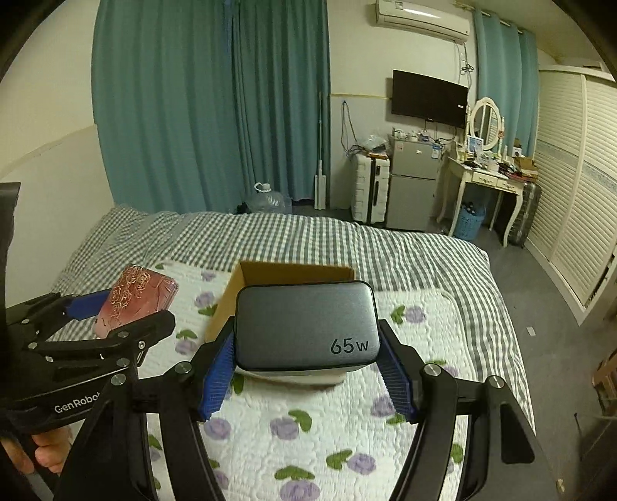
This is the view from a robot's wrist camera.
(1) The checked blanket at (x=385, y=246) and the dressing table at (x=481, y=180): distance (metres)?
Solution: About 1.628 metres
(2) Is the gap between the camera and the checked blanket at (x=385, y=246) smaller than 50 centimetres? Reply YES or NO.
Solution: NO
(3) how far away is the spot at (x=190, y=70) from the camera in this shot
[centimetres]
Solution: About 114.9 centimetres
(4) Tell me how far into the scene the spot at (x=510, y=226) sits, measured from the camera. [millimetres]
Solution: About 1666 millimetres
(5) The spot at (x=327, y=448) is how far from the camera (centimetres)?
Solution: About 27.1 centimetres
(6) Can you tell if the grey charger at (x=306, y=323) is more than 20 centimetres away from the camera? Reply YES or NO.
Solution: NO
